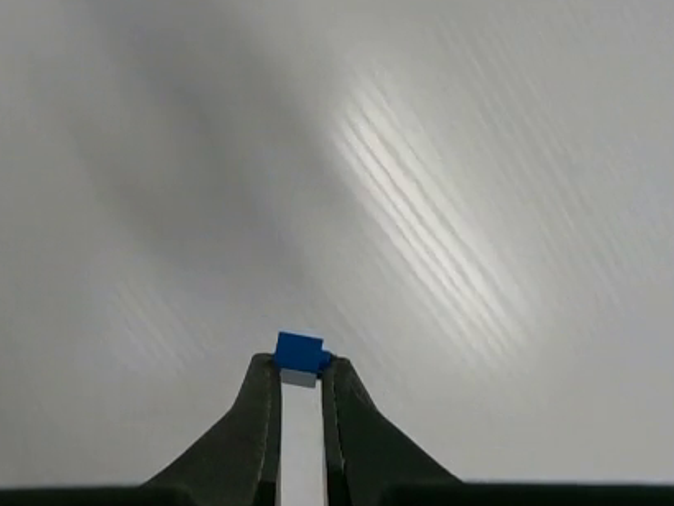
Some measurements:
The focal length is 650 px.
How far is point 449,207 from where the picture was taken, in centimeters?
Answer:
26.8 cm
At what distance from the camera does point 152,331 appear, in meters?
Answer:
0.272 m
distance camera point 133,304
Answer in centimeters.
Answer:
26.9 cm
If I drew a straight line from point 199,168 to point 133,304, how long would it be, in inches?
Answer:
2.5 in
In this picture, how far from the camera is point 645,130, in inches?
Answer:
10.5 in
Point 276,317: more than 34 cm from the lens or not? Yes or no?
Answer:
No
